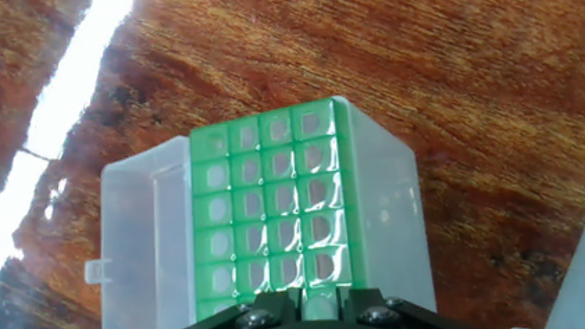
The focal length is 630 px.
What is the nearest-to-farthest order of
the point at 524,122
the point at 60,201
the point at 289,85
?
the point at 524,122, the point at 289,85, the point at 60,201

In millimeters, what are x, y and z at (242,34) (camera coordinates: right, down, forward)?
(-36, -94, 450)

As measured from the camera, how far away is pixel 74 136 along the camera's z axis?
47.9 cm

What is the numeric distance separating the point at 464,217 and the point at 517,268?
48 millimetres

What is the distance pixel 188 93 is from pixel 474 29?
8.20 inches

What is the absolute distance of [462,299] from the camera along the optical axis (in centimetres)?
42.8

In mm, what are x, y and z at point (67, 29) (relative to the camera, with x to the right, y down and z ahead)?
(-168, -101, 476)

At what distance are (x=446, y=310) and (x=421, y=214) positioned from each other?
0.07 metres

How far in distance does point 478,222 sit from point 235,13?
0.23 metres

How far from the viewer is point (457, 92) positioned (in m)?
0.42

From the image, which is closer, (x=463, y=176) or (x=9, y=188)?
(x=463, y=176)

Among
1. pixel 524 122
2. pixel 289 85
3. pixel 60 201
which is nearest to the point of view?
pixel 524 122

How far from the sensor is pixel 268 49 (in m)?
0.45

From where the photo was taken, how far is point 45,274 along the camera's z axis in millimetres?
489

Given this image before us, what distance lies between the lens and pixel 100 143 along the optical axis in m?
0.47

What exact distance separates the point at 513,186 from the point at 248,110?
0.19 metres

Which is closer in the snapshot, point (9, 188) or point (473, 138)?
point (473, 138)

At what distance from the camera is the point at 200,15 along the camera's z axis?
45.5cm

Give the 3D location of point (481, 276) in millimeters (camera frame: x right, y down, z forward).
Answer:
(128, 76, 425)

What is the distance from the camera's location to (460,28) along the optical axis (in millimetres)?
419

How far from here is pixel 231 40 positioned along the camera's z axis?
452mm

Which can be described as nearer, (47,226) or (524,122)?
(524,122)

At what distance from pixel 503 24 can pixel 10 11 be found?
1.193ft
